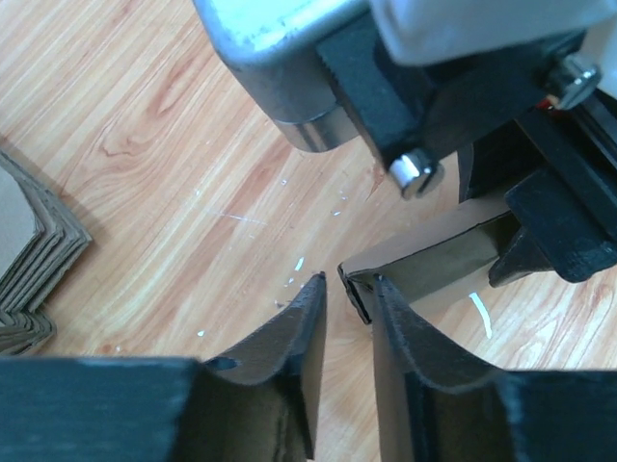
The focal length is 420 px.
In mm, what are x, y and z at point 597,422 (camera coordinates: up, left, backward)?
(-14, -22, -29)

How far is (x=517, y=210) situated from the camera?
0.263ft

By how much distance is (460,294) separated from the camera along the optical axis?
17.8 centimetres

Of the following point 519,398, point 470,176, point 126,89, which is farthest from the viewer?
point 126,89

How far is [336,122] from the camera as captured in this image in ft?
0.199

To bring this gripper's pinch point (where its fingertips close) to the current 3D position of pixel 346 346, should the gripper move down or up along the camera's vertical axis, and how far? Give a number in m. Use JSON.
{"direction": "down", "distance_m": 0.046}

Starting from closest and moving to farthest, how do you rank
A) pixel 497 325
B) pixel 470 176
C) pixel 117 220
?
pixel 470 176 < pixel 497 325 < pixel 117 220

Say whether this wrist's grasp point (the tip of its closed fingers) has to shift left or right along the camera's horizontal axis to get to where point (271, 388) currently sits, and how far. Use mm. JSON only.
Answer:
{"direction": "left", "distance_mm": 18}

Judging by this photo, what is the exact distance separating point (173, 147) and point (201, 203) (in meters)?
0.047

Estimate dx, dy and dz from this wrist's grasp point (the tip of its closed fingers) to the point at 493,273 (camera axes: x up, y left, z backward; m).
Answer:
(0.001, -0.062, -0.017)

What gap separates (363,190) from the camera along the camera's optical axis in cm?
25.7

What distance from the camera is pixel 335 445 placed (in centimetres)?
22.1

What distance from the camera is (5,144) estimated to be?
31.6 centimetres

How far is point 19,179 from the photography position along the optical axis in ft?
0.897

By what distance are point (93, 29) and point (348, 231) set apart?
25.4cm

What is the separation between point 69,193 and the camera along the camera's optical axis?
295 millimetres

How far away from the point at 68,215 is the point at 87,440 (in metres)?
0.274

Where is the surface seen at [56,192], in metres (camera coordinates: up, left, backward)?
(0.026, 0.168, -0.297)

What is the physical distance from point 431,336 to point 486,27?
0.225 feet

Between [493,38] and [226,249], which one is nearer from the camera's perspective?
[493,38]

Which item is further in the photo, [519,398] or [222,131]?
[222,131]

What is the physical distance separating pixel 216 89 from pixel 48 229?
0.447 ft

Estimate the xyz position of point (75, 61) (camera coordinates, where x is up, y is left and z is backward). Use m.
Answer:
(0.126, 0.171, -0.327)

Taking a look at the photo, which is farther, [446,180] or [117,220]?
[117,220]

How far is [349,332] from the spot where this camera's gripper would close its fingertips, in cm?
9.6

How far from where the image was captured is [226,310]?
0.253 meters

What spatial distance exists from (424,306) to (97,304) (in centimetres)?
20.4
